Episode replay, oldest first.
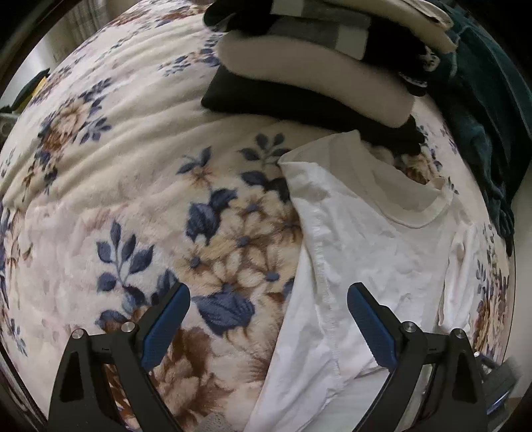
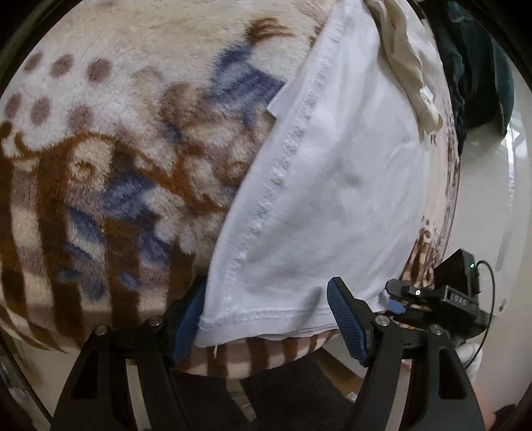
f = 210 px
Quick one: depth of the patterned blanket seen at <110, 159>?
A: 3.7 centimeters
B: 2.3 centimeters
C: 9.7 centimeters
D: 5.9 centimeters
D

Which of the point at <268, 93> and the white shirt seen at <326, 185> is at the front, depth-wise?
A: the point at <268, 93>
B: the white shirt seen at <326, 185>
A

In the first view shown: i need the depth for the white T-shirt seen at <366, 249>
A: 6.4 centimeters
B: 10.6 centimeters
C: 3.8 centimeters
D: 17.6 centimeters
D

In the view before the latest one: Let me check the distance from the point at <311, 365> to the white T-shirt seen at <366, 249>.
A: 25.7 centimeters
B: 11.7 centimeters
B

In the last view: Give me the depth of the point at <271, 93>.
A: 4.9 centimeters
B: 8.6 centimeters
B

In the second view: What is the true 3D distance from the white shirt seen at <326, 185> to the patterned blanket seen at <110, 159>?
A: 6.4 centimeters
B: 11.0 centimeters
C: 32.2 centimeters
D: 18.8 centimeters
B

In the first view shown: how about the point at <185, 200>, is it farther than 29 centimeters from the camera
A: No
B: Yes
A

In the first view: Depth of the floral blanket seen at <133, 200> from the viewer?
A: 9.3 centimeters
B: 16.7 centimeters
B

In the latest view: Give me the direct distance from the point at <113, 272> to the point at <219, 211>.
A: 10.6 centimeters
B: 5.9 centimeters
B

